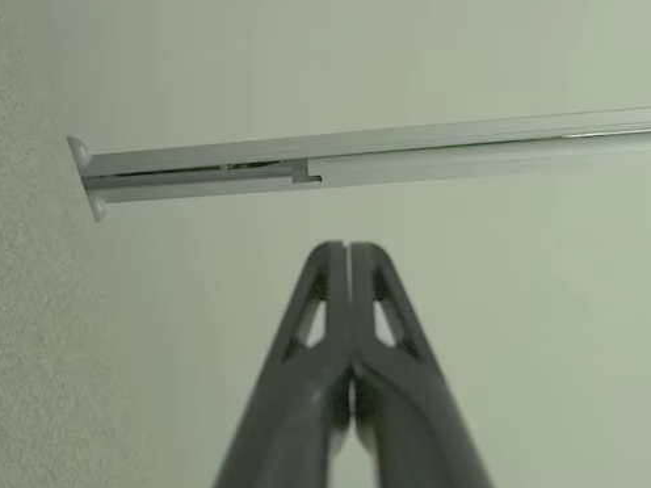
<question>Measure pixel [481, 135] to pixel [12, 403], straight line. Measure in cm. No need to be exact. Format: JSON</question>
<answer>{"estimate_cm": 60}</answer>
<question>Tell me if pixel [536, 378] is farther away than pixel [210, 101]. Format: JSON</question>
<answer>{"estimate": true}</answer>
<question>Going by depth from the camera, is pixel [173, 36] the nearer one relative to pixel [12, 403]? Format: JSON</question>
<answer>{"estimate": false}</answer>
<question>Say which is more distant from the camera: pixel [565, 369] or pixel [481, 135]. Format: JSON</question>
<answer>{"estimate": "pixel [565, 369]"}</answer>
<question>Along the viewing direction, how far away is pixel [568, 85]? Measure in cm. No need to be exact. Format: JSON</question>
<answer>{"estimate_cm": 72}</answer>
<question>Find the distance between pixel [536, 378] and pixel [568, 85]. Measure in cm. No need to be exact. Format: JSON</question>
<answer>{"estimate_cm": 46}</answer>
